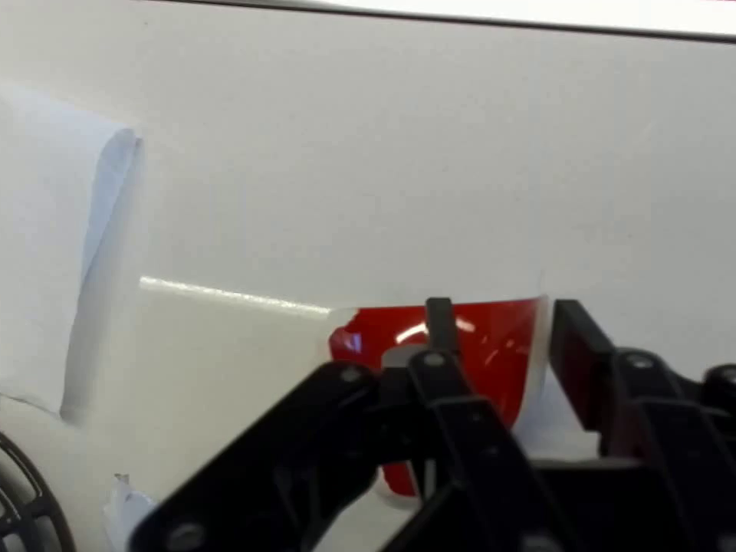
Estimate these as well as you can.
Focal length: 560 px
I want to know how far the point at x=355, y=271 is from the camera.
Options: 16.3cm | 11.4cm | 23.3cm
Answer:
23.3cm
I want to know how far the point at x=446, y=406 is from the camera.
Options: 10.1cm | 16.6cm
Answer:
10.1cm
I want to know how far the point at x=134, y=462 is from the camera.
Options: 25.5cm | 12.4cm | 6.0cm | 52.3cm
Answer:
25.5cm
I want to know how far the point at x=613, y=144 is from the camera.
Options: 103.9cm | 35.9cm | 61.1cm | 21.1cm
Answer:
21.1cm
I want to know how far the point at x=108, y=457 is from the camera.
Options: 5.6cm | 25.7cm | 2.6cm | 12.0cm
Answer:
25.7cm
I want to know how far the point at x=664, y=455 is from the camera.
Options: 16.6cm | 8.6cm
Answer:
8.6cm
